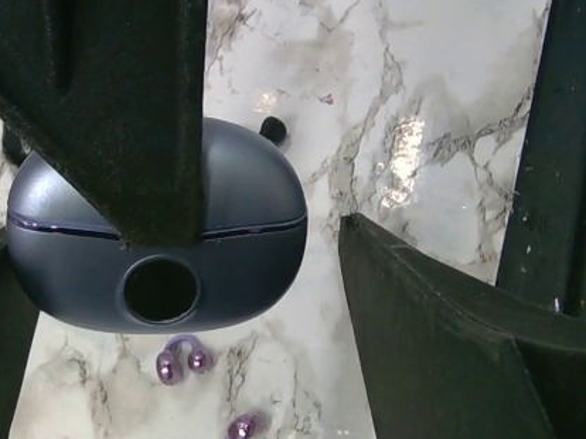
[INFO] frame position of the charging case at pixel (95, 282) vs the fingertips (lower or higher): Lower.
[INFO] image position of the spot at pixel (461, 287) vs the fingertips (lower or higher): Lower.
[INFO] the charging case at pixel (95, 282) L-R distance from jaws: Left by 1.8 cm.
